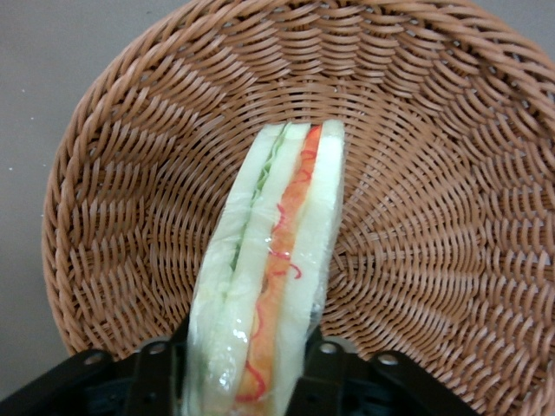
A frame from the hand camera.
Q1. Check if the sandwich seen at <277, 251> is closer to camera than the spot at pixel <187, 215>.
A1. Yes.

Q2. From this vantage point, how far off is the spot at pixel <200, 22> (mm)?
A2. 151 mm.

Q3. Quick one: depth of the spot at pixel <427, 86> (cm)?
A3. 18.1 cm.

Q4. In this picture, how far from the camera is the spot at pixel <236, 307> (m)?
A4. 0.124 m.

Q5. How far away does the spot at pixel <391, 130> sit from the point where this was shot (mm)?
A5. 198 mm.

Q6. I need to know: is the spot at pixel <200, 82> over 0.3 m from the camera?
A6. No.

